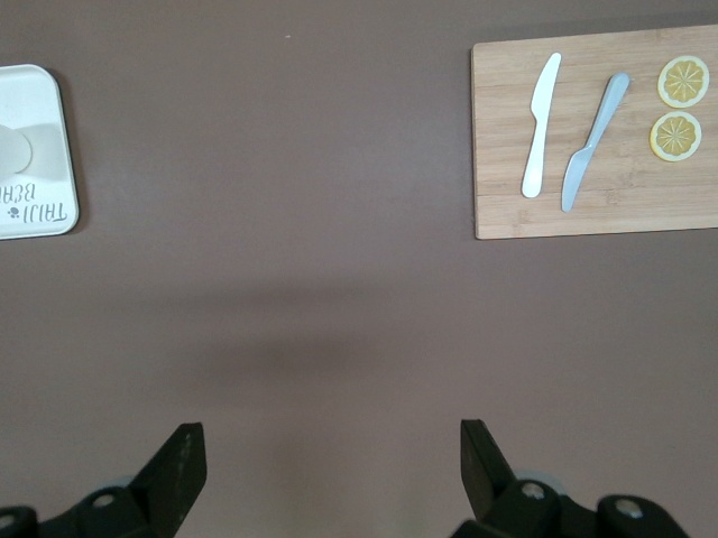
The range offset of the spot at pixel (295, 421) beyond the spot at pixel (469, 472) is 48 cm.
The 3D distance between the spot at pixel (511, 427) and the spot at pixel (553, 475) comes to 9 cm.
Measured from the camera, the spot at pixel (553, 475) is 60 cm away.
